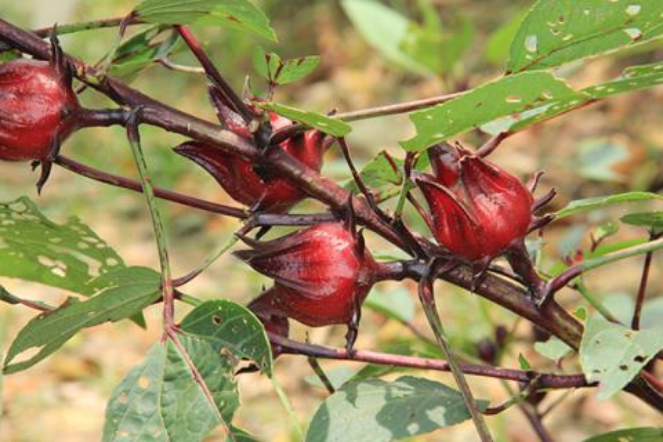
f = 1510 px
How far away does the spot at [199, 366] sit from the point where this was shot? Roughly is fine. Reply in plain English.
Somewhere near 472 mm.

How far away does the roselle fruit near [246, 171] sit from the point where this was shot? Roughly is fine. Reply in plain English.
Somewhere near 487 mm.

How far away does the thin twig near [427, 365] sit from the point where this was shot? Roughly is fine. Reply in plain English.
Somewhere near 503 mm.

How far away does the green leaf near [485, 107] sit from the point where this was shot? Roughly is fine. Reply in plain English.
Somewhere near 443 mm.

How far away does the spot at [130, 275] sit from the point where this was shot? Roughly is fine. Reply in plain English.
Somewhere near 480 mm.

